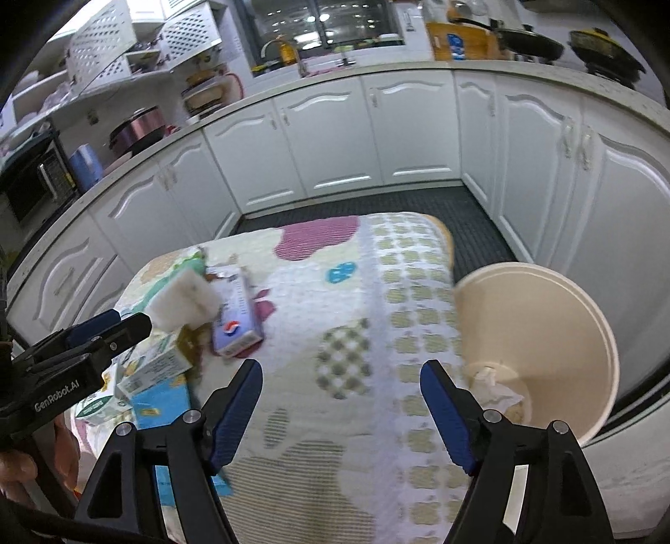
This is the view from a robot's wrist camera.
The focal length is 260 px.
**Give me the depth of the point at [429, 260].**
0.255 m.

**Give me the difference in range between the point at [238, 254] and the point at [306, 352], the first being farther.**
0.135 m.

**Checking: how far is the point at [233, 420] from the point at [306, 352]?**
0.146 m.

